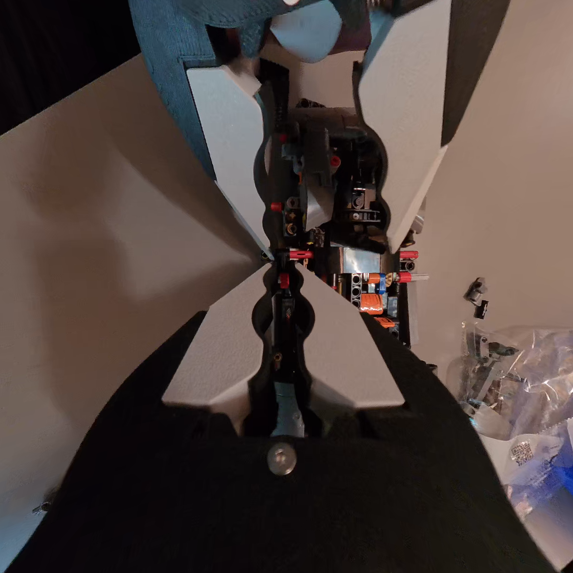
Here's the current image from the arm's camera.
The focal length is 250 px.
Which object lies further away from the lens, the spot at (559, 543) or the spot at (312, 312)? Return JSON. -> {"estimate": "spot at (559, 543)"}
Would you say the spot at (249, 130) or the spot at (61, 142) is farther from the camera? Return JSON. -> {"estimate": "spot at (61, 142)"}
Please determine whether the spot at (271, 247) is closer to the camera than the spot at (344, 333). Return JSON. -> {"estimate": false}
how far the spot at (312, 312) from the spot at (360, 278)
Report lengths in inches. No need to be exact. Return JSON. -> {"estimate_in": 3}
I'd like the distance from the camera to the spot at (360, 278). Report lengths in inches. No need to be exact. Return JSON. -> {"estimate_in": 6}
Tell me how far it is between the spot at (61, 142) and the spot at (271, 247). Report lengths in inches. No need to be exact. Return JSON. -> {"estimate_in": 6}
